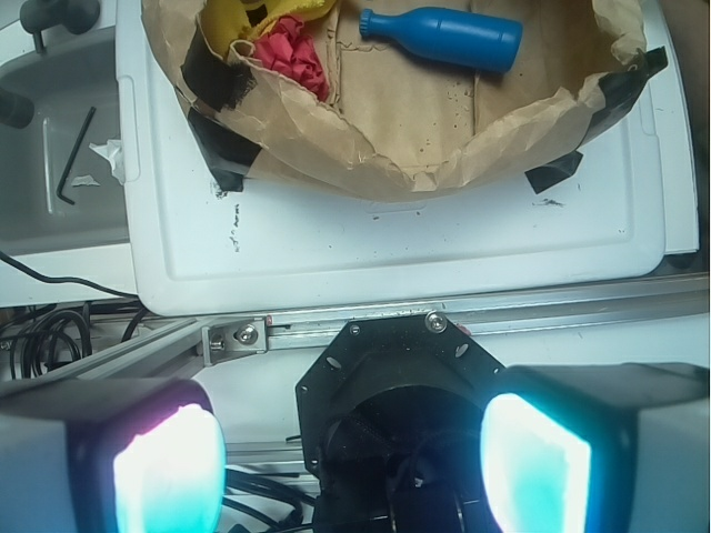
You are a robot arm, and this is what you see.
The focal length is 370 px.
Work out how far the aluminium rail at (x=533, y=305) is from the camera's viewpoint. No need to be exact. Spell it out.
Twenty-seven centimetres
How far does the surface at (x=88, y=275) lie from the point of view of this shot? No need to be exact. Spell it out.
Thirty-two centimetres
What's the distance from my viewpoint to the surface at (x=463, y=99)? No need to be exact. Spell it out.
Twenty-six centimetres
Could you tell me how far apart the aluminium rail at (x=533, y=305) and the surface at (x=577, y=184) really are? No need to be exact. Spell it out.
Ten centimetres
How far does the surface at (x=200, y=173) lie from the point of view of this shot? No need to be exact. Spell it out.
Twenty-nine centimetres
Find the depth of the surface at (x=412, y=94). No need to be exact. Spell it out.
Twenty-seven centimetres
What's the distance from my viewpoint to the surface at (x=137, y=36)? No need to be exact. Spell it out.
Twenty-nine centimetres
